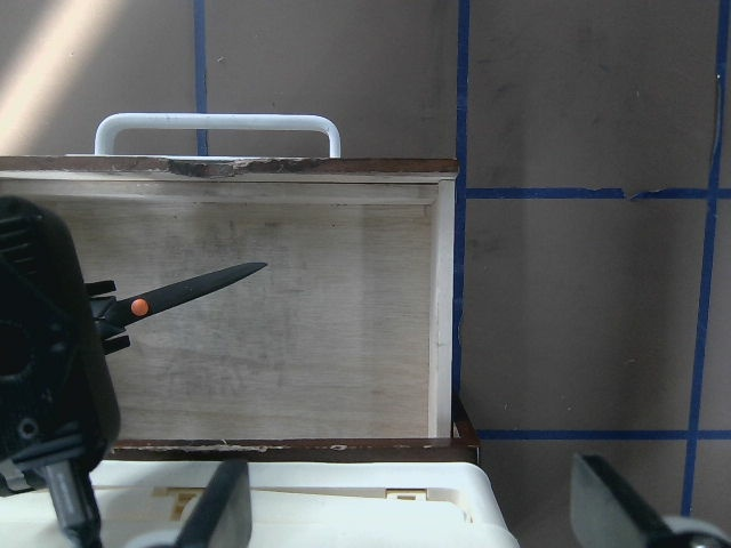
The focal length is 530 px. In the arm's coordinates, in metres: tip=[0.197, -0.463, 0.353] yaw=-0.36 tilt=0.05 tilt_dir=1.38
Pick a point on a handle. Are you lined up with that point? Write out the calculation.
Handle: pixel (112, 125)
Spot straight below the gripper: (389, 337)
Error right in the image ≈ -0.180 m
Error up in the image ≈ 0.150 m
Image right, in the arm's axes = (cos(yaw), sin(yaw)) = (cos(-0.36), sin(-0.36)) = (0.936, -0.352)
Image up, in the arm's axes = (-sin(yaw), cos(yaw)) = (0.352, 0.936)
Move = error right · image right + error up · image up = -0.180 · (0.936, -0.352) + 0.150 · (0.352, 0.936) = (-0.116, 0.204) m
New position = tip + move = (0.197, -0.463) + (-0.116, 0.204) = (0.081, -0.259) m
Distance to move = √((-0.116)² + 0.204²) = 0.235 m
Lined up (within 0.02 m)? 0.235 ≥ 0.02, so no
